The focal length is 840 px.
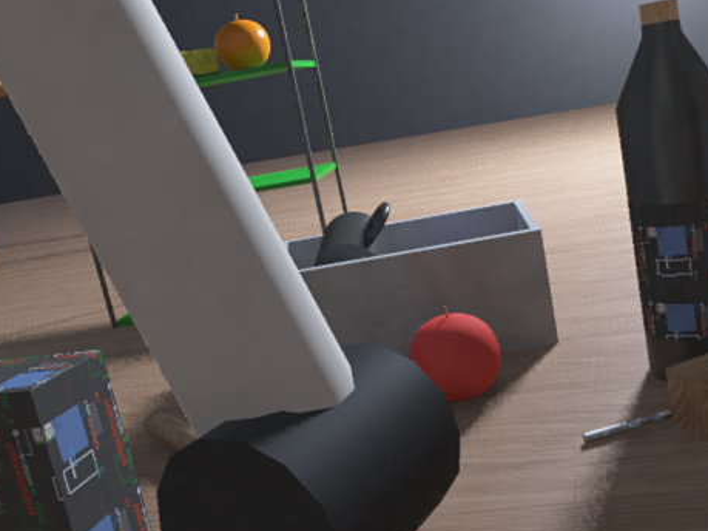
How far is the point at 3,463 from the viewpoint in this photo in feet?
1.70

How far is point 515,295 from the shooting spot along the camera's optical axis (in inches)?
32.82

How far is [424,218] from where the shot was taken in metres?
1.02

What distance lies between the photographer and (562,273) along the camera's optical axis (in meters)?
1.09

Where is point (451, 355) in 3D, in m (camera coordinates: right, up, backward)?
(0.084, -0.077, -0.711)

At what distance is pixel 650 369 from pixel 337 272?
0.32m

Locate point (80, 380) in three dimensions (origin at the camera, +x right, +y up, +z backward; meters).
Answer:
(-0.165, -0.070, -0.536)

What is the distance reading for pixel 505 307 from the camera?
838 millimetres

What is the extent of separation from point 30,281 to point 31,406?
1.53 meters

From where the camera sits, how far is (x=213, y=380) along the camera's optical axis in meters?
0.35

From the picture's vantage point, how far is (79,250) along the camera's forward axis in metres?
2.30

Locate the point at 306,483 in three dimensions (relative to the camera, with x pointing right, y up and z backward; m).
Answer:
(-0.017, -0.082, -0.320)

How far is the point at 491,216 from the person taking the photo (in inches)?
39.72

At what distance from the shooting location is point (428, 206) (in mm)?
1886
